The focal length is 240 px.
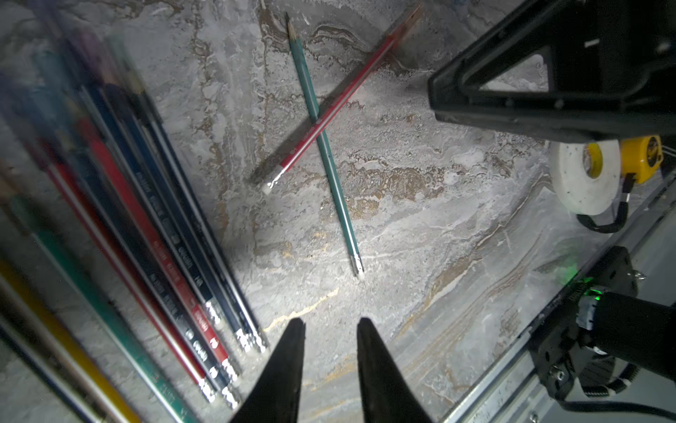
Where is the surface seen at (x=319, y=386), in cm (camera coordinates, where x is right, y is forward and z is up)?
(-1.0, 17.4, -12.8)

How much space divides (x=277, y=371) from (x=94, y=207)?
5.43 inches

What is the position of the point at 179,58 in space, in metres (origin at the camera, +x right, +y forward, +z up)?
(-0.095, 0.145, 0.082)

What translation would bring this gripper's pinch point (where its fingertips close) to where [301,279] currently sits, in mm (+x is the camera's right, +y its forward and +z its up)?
(-23, 75, -2)

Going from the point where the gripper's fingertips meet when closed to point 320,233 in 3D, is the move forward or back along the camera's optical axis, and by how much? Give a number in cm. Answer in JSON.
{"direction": "forward", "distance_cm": 8.0}

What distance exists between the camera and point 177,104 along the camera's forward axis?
0.145m

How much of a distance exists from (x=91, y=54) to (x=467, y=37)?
28.8cm

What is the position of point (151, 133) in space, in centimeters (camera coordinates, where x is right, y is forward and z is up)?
(-10.7, 13.9, 3.7)

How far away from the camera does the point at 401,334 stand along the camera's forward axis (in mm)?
198

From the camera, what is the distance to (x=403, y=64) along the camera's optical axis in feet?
0.658

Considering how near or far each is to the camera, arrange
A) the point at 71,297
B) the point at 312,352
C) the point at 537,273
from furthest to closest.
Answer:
1. the point at 537,273
2. the point at 312,352
3. the point at 71,297

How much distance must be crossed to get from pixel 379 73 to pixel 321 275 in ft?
0.515

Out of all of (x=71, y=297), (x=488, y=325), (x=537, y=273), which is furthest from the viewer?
(x=537, y=273)

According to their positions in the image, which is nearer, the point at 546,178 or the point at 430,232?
the point at 430,232

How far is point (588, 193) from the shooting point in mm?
273

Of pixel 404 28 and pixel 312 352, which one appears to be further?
pixel 404 28

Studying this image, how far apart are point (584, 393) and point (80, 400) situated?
1.480 feet

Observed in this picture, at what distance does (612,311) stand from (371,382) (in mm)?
346

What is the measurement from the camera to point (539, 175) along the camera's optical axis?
260 millimetres

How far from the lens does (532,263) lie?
0.836 feet

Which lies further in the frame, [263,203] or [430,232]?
[430,232]

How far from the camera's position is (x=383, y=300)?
0.193 m

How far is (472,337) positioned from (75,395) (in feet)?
0.952

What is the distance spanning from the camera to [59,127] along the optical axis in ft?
0.413

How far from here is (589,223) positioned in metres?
0.283

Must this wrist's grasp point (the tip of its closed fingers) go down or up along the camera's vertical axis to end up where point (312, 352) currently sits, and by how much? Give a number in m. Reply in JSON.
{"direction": "down", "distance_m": 0.053}

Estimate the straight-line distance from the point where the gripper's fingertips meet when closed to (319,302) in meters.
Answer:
0.082
